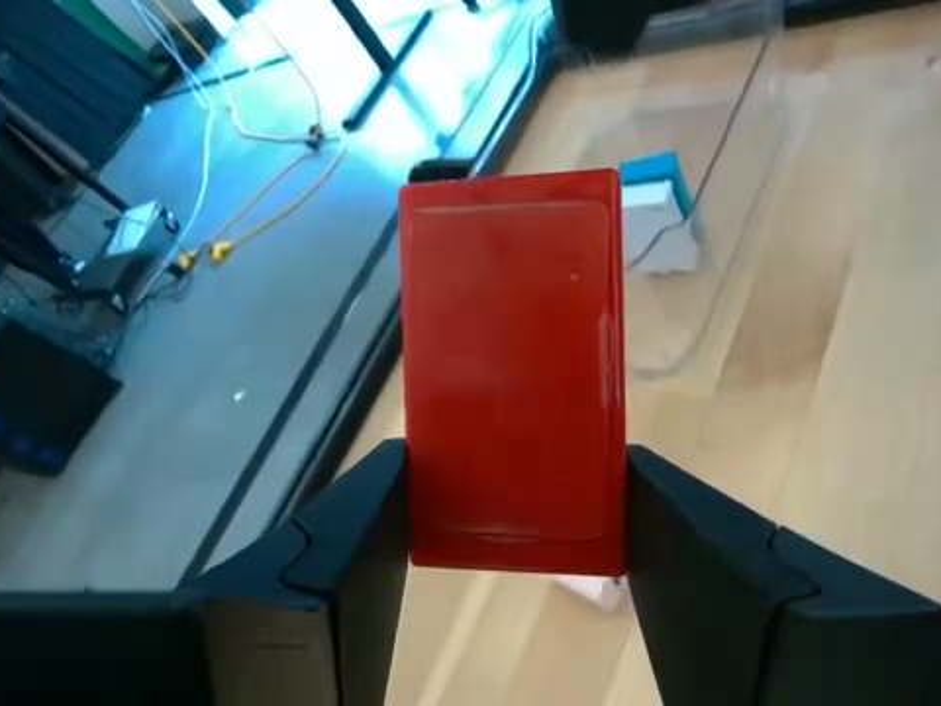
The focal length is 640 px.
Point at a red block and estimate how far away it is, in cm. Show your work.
Location: (512, 267)
Edges: (509, 176), (516, 569)
Size in the image = sqrt((516 - 509)^2 + (569 - 176)^2) = 393 px
True size ≈ 5.9 cm
Distance from the camera = focal length * true size / size in the image = 640 * 5.9 / 393 = 9.6 cm
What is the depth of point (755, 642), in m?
0.063
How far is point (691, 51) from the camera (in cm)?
51.8
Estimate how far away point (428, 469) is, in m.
0.099
